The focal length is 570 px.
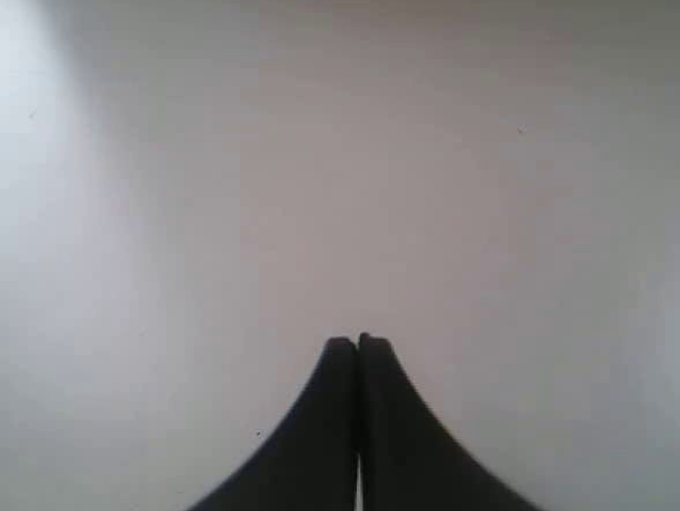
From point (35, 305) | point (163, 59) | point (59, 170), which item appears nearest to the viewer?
point (35, 305)

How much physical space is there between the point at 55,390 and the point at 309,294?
12.6 centimetres

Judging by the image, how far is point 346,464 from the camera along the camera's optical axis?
0.248 feet

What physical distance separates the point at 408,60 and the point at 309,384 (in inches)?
16.72

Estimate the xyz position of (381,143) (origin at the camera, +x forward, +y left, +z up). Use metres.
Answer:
(0.391, -0.029, 0.077)

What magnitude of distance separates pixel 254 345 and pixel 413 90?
0.833 feet

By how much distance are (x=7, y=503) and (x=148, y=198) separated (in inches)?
7.36

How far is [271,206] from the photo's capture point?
0.353 metres

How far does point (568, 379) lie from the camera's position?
0.259 m

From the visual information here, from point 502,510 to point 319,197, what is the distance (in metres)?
0.302

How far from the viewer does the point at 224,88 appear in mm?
453

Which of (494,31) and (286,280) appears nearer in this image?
(286,280)

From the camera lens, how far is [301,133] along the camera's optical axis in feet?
1.327

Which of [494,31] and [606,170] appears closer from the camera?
[606,170]

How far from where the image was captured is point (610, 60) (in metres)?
0.457

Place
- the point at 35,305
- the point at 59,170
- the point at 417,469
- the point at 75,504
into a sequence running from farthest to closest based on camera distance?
the point at 59,170 > the point at 35,305 > the point at 75,504 > the point at 417,469

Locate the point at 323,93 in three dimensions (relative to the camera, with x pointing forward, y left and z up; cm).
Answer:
(44.2, 1.3, 12.8)

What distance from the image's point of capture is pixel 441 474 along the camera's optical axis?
0.071 metres

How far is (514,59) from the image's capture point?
467mm

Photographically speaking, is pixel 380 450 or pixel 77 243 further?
pixel 77 243

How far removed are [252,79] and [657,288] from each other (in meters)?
0.331

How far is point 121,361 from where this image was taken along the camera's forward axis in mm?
278

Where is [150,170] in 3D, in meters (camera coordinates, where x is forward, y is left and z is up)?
(0.383, 0.127, 0.057)
